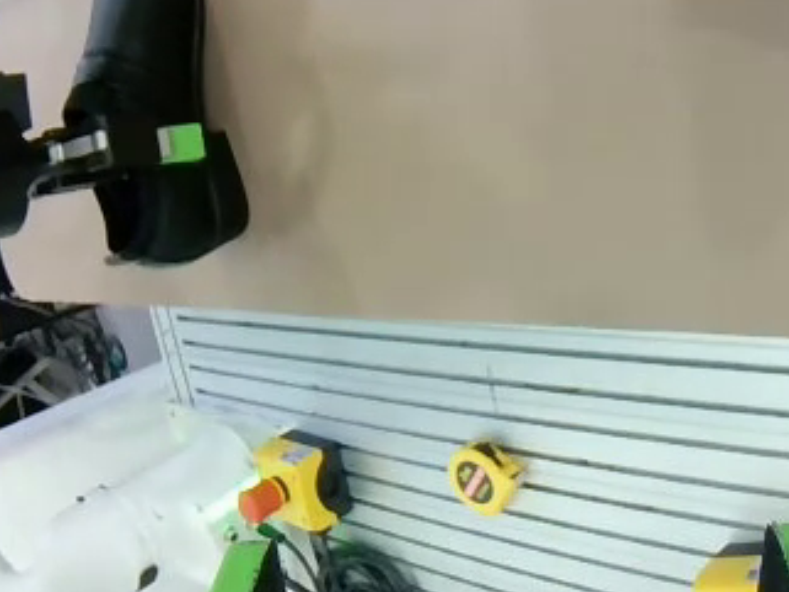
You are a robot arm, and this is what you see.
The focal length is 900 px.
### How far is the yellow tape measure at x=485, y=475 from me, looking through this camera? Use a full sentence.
The camera sees the yellow tape measure at x=485, y=475 at a depth of 72.4 centimeters.

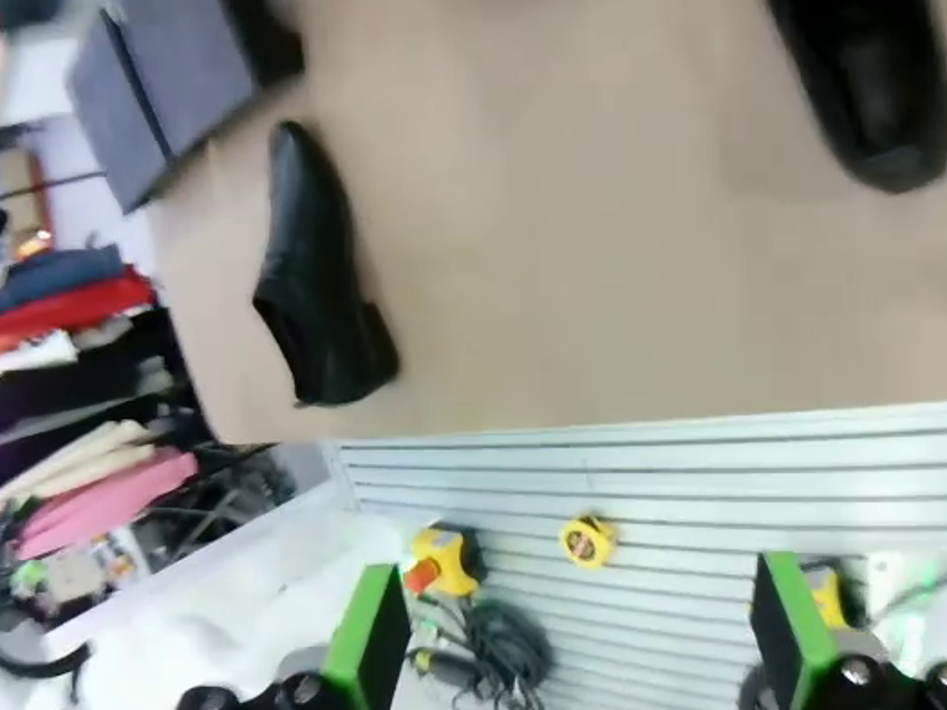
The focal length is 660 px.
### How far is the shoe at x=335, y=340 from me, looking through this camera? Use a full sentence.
The camera sees the shoe at x=335, y=340 at a depth of 54.0 centimeters.

